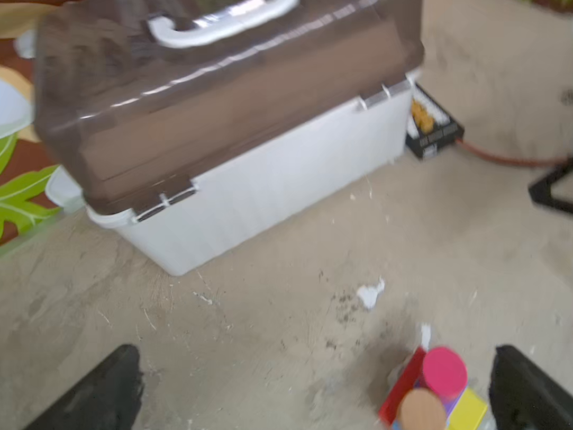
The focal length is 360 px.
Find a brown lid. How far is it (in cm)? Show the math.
Pixel: (421, 409)
Edges: (397, 416), (446, 416)
Span in pixels = 446 - 397 = 49 px
True span ≈ 3.2 cm
Depth = focal length × true span / span in pixels = 360 × 3.2 / 49 = 23.5 cm
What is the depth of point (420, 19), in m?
0.316
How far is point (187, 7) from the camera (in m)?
0.296
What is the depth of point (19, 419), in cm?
32.5
